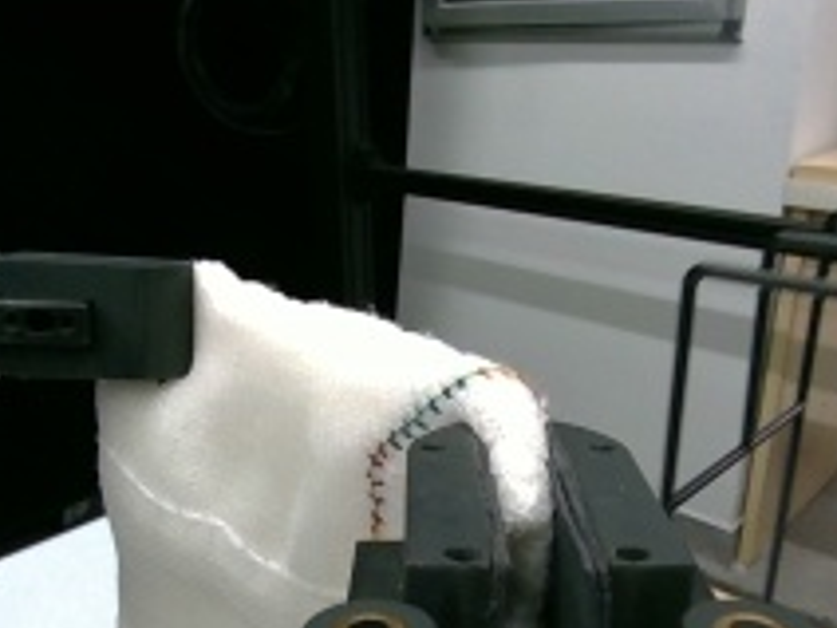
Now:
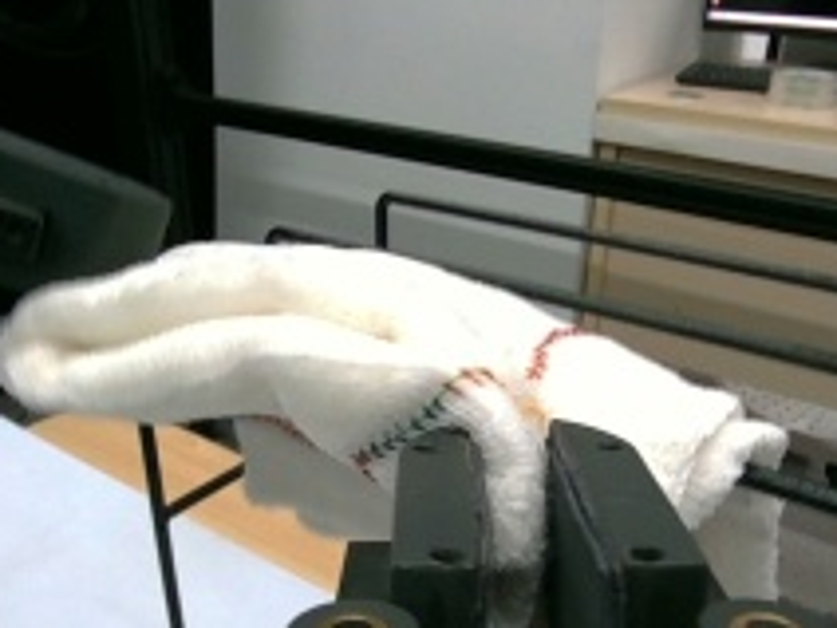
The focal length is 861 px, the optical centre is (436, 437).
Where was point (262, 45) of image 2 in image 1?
[454, 120]
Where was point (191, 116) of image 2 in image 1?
[382, 187]
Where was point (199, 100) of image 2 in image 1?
[391, 172]
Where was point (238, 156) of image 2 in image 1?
[425, 225]
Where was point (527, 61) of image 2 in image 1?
[716, 129]
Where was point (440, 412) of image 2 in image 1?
moved
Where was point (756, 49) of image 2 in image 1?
out of view
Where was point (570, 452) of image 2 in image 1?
on the gripper
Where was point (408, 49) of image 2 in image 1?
[593, 121]
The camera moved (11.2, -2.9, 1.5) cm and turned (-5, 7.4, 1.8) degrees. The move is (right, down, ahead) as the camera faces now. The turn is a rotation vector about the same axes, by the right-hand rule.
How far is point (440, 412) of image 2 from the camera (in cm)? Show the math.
In image 1: it moved, so can't triangulate
Depth by eye ≈ 12.1 cm
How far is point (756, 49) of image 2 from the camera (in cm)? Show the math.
In image 1: out of view, so can't triangulate
Depth by eye ≈ 168.8 cm
